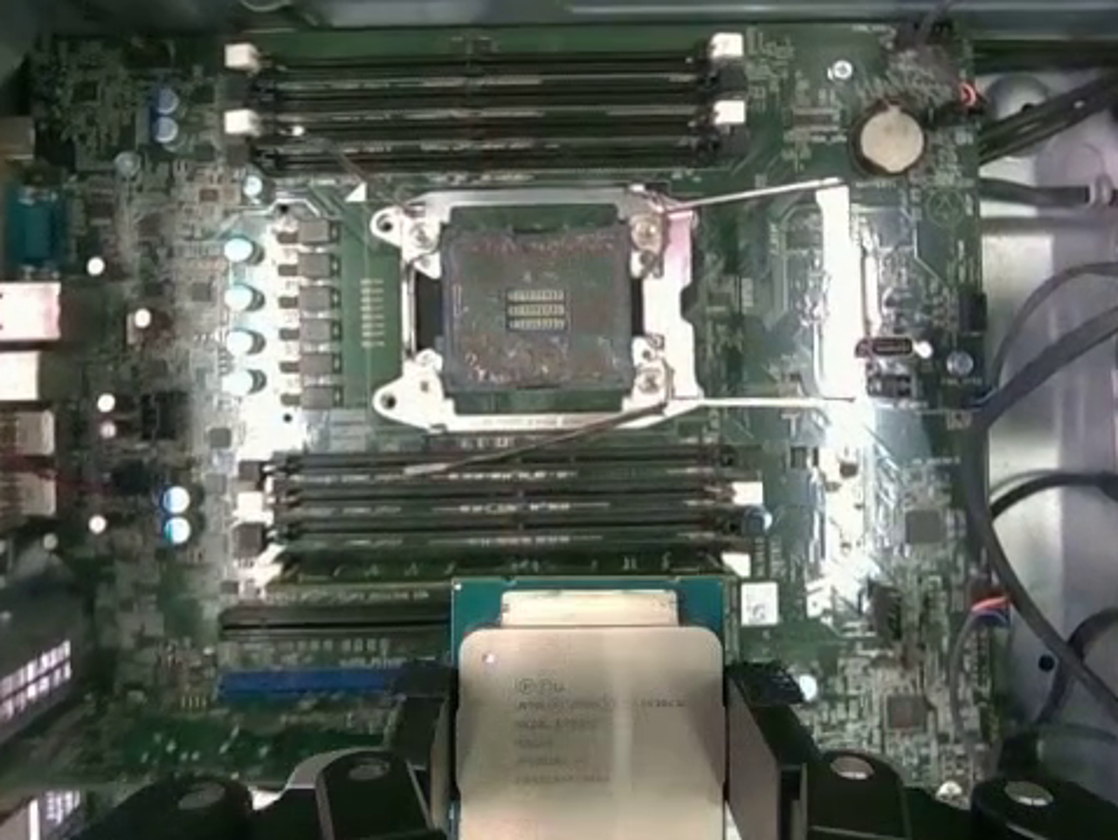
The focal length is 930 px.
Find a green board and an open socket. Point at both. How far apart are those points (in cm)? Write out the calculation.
Green board: pixel (822, 544), depth: about 29.4 cm
Open socket: pixel (532, 314), depth: about 29.1 cm
Gap across the image: about 11.7 cm
Depth gap = 29.4 - 29.1 = 0.3 cm
Distance = sqrt(gap across the image^2 + depth gap^2) = sqrt(11.7^2 + 0.3^2) = 11.7 cm
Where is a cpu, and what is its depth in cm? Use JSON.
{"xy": [592, 738], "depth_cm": 14.4}
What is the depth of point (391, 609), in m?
0.29
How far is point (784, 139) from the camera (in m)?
0.30
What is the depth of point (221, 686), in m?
0.29
